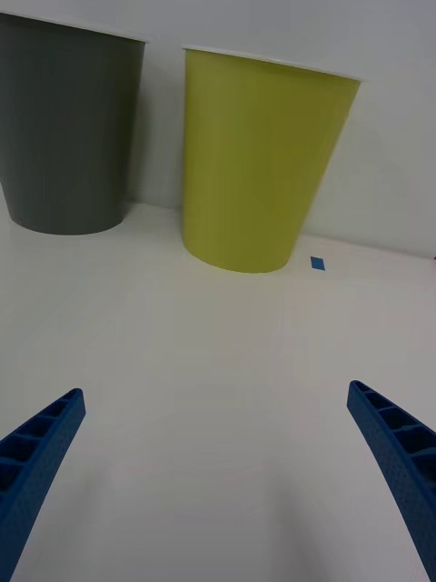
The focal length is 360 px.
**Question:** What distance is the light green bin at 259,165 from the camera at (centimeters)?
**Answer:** 37.9 cm

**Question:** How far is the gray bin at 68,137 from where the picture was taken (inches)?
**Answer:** 15.7 in

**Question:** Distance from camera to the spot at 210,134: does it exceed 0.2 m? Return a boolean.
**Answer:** true

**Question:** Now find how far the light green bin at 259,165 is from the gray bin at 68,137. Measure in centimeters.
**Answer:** 21.7 cm

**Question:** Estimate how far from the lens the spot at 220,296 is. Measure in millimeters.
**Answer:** 405 mm

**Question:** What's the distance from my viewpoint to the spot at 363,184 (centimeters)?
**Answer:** 56.1 cm

